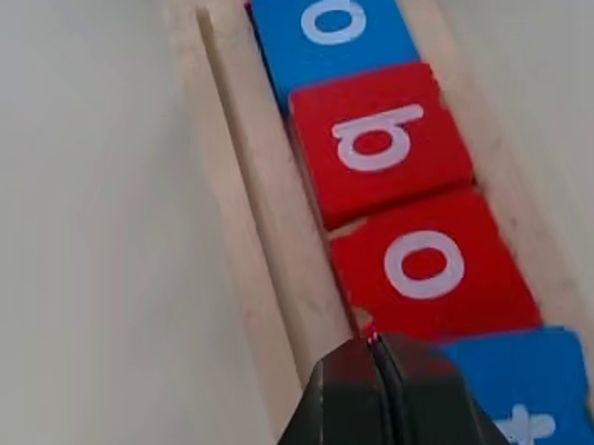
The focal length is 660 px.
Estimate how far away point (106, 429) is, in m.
0.130
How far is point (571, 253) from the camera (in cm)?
12.8
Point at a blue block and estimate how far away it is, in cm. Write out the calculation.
Location: (328, 27)
Edges: (265, 53), (396, 2)
Span in pixels = sqrt((396 - 265)^2 + (53 - 2)^2) = 141 px
True span ≈ 3.1 cm
Distance = focal length * true span / span in pixels = 660 * 3.1 / 141 = 14.5 cm
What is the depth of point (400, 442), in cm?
6.8
